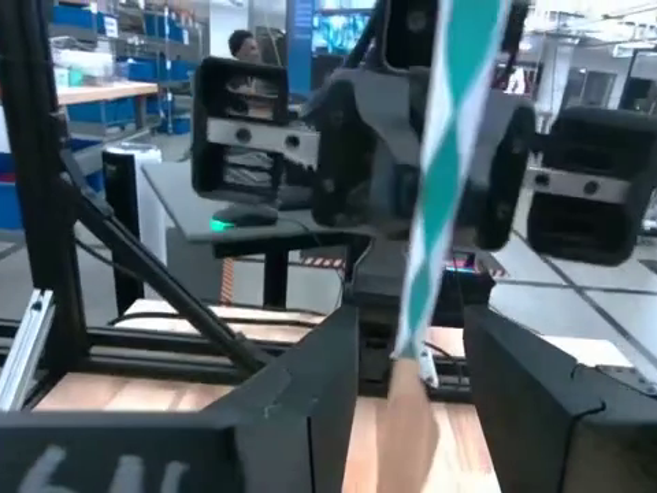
Is the gap between the camera and point column 151, row 233 smaller than 100 in? Answer yes or no.
yes

i need the depth for point column 263, row 243
Approximately 34.5 in.

Which sits in front relative to the camera, point column 88, row 117 or point column 203, row 310?
Point column 203, row 310 is nearer the lens.

